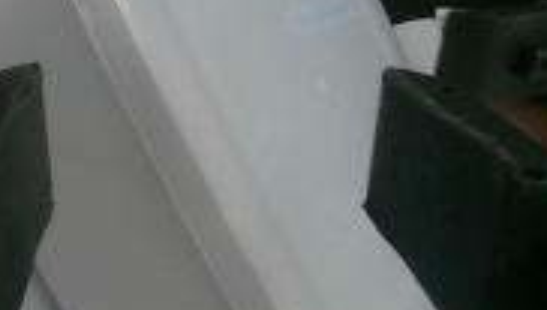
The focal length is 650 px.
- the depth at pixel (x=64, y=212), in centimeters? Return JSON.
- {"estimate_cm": 12.8}
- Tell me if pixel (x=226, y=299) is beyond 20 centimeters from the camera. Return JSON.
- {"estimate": false}
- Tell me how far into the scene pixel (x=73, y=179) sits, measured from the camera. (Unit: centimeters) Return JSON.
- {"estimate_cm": 12.0}
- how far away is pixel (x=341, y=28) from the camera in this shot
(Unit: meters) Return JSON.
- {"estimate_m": 0.172}
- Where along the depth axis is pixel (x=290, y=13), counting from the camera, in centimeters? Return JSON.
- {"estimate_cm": 15.2}
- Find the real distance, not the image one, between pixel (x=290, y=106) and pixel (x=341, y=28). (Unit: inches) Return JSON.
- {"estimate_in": 1.7}
